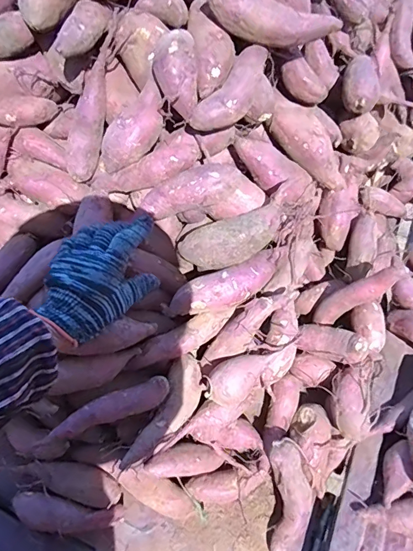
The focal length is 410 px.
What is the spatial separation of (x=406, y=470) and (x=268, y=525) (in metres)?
0.189

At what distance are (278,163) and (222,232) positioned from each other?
0.132m

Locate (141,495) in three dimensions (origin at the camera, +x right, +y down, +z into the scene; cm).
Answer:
(-8.2, 27.7, 51.4)

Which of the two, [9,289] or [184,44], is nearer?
[184,44]

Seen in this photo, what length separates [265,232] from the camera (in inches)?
20.73

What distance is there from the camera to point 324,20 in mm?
502

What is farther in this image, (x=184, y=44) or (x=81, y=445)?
(x=81, y=445)

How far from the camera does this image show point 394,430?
20.85 inches

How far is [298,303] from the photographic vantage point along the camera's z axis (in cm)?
65.6

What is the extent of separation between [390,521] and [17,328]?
18.56 inches

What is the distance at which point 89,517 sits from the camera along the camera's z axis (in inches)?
20.09

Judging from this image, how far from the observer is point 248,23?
50.3cm

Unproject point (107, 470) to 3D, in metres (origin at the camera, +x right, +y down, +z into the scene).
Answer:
(-0.128, 0.252, 0.529)

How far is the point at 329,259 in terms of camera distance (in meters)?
0.701

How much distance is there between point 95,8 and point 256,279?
0.397 metres

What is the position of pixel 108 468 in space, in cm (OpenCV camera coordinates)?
(-12.7, 25.1, 53.1)

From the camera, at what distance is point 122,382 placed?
1.787 ft

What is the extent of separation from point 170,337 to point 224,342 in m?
0.072

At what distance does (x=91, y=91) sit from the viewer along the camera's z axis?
54.6 cm

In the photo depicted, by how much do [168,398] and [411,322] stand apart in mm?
350
